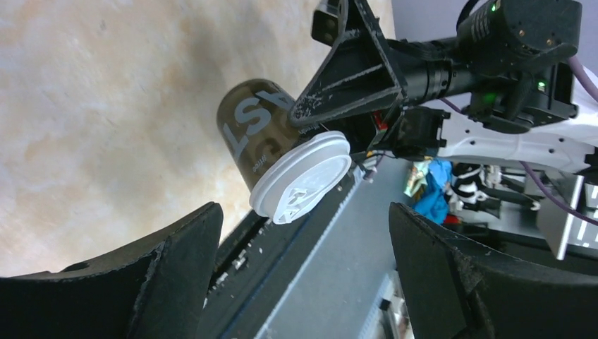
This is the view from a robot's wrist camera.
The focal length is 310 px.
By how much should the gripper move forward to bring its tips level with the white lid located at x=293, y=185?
Measured along the approach axis, the fingertips are short of the white lid located at x=293, y=185 by 46mm.
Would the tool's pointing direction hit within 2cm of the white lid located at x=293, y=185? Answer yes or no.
No
